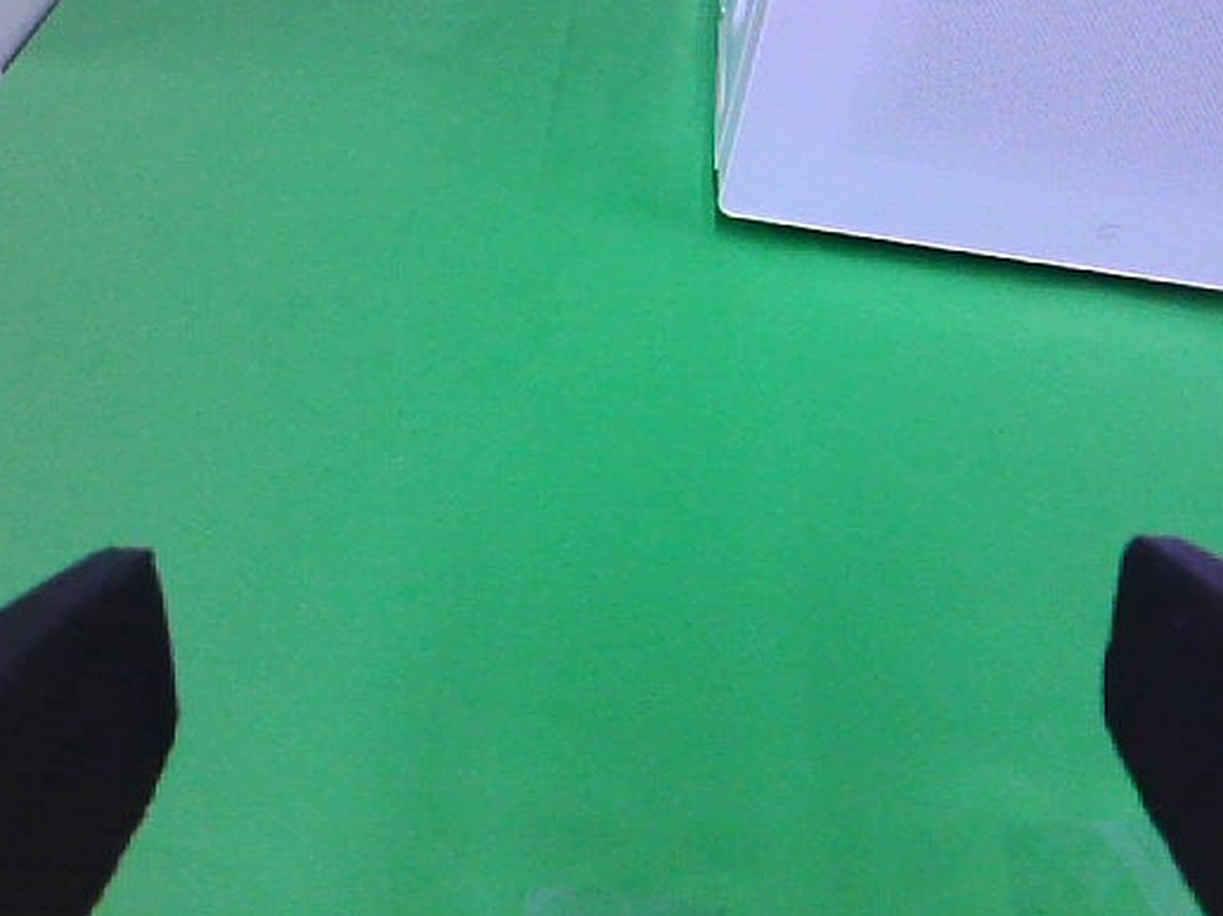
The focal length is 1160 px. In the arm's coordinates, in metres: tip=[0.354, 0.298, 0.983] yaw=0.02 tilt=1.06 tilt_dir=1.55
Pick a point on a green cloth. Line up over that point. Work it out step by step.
Green cloth: pixel (637, 552)
Spot straight below the gripper: below the image
Error right in the image ≈ 0.023 m
Error up in the image ≈ 0.152 m
Image right, in the arm's axes = (cos(yaw), sin(yaw)) = (cos(0.02), sin(0.02)) = (1.000, 0.020)
Image up, in the arm's axes = (-sin(yaw), cos(yaw)) = (-0.020, 1.000)
Move = error right × image right + error up × image up = 0.023 × (1.000, 0.020) + 0.152 × (-0.020, 1.000) = (0.020, 0.152) m
New position = tip + move = (0.354, 0.298) + (0.020, 0.152) = (0.374, 0.450) m
Distance to move = √(0.020² + 0.152²) = 0.153 m
Lined up already (within 0.02 m)? 0.153 ≥ 0.02, so no
